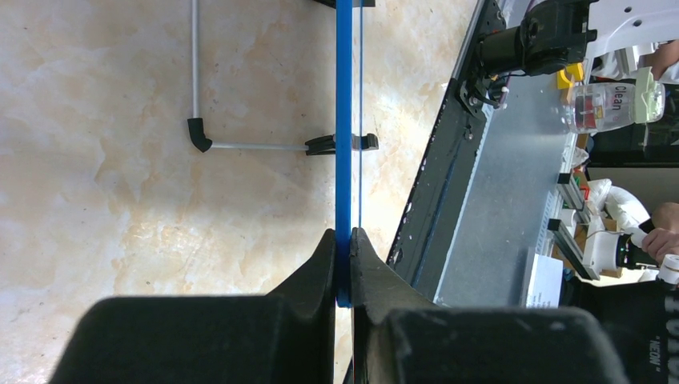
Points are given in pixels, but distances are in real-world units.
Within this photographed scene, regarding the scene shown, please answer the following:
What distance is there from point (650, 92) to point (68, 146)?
101.8 centimetres

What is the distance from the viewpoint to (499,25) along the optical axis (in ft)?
1.896

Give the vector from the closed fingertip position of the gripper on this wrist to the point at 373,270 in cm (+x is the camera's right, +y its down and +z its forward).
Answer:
(0.8, 0.2, -5.4)

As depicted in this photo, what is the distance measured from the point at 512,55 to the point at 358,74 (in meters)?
0.264

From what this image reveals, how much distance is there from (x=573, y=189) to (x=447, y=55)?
60.0 centimetres

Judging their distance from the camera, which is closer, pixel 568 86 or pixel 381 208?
pixel 381 208

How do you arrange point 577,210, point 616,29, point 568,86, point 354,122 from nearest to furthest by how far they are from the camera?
point 354,122 < point 616,29 < point 568,86 < point 577,210

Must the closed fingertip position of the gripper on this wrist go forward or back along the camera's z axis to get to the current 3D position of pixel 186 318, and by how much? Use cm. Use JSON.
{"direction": "back", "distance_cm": 11.7}

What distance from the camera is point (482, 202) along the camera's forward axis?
1.923ft

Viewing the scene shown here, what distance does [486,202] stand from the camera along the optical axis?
1.954 feet

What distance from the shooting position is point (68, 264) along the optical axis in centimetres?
21.3

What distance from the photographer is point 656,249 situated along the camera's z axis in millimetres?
903

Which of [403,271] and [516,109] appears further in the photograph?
[516,109]

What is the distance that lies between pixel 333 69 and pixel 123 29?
183mm

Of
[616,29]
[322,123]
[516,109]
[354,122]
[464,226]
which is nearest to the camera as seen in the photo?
[322,123]

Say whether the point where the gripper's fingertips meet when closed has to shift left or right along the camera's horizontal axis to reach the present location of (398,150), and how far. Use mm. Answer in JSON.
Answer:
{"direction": "right", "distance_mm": 66}

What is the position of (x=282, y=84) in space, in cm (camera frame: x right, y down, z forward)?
(-5.6, -9.6, 30.8)

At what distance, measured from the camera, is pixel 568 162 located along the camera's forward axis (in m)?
0.903

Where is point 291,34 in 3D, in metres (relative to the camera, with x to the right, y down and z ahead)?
(-0.048, -0.143, 0.311)

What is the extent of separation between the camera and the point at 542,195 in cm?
79.1

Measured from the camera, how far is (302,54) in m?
0.321

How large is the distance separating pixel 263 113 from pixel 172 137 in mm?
77

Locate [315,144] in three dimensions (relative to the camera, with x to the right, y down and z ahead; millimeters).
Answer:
(-28, -45, 328)

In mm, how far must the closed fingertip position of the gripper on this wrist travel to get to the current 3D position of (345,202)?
28

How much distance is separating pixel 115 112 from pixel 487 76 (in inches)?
19.99

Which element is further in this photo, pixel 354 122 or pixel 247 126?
pixel 354 122

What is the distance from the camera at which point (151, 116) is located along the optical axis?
0.239 metres
